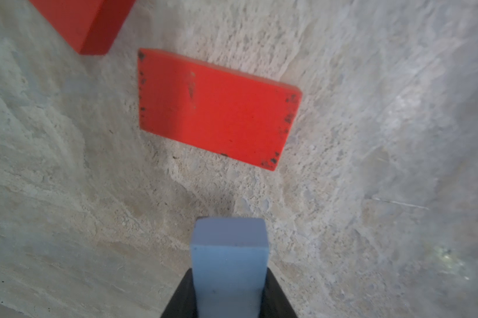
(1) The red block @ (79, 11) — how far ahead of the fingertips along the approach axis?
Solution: ~2.0 centimeters
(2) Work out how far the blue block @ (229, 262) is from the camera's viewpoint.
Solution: ~6.9 centimeters
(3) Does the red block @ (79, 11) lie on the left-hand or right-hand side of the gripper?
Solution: left
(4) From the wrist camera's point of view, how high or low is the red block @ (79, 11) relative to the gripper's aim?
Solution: up 10.2 centimeters
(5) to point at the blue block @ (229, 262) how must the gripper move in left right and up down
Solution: left 0.0 centimeters and up 2.8 centimeters
